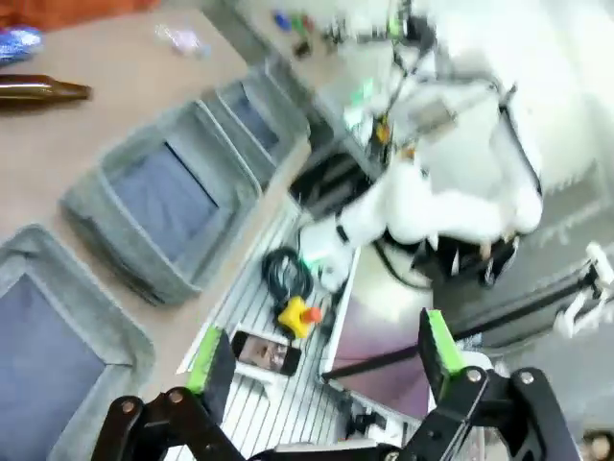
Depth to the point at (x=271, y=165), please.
0.699 meters
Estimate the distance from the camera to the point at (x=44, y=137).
0.399 meters
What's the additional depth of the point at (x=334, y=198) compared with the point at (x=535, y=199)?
1.456 meters
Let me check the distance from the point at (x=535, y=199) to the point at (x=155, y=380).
0.875 meters
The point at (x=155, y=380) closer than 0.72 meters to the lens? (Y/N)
Y
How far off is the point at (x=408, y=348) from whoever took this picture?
0.628 meters
